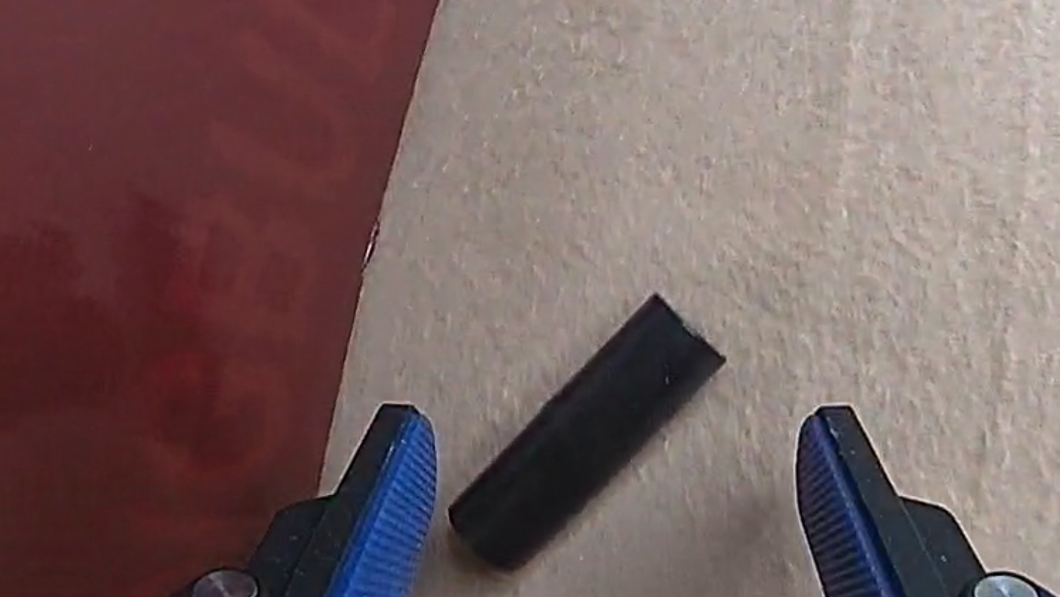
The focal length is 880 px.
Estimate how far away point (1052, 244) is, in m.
0.134
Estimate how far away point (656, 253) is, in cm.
15.7
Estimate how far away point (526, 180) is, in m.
0.170
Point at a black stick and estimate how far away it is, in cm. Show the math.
Pixel: (588, 443)
Edges: (544, 404), (617, 475)
Span in pixels = sqrt((617 - 544)^2 + (475 - 404)^2) = 102 px
Physical span ≈ 1.7 cm
Depth = focal length * physical span / span in pixels = 880 * 1.7 / 102 = 14.7 cm
